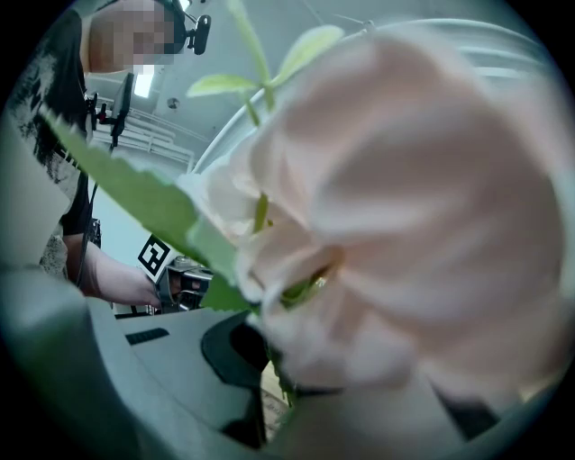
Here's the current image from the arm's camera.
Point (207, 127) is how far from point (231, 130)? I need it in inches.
67.3in
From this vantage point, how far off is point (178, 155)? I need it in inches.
70.7in
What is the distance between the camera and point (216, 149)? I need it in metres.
1.098m
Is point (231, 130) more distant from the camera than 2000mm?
no
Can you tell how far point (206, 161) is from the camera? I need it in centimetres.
124.4cm
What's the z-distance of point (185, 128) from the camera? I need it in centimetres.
167.0cm
